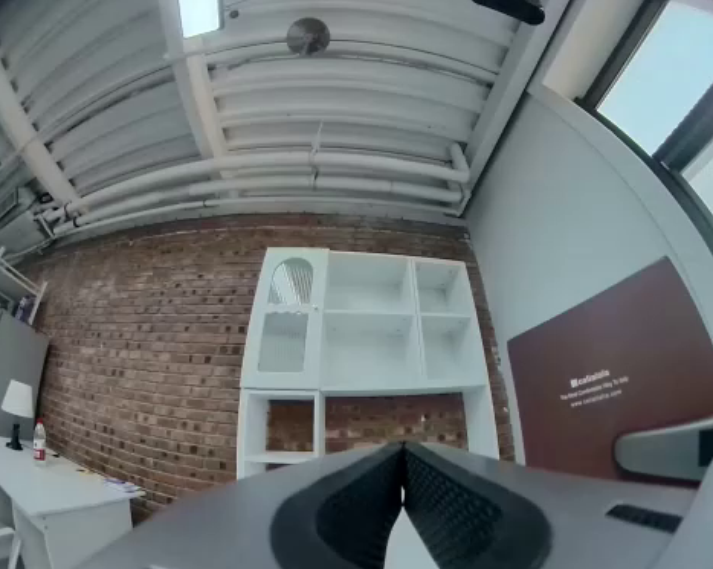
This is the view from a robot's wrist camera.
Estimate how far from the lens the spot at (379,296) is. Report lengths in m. 1.250 m
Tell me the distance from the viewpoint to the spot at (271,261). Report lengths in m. 1.086 m
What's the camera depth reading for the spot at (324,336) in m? 0.986 m
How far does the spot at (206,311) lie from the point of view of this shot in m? 1.299 m
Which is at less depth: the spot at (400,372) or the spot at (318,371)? the spot at (318,371)
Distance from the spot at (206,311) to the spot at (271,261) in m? 0.599 m
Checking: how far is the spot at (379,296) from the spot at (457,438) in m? 0.865 m
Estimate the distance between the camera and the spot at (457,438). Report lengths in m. 0.919 m
